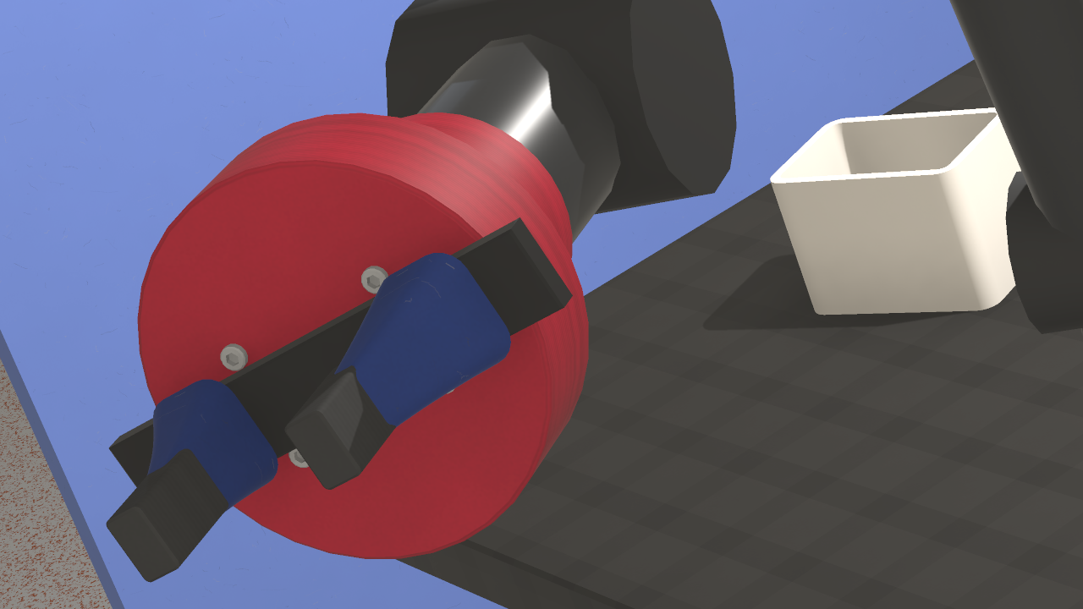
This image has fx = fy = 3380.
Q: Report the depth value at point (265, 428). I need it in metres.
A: 0.61
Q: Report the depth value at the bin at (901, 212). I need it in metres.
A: 1.40
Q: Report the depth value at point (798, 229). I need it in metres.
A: 1.44
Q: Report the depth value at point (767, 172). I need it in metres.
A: 1.96
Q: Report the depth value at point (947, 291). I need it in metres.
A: 1.41
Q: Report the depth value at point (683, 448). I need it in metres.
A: 1.38
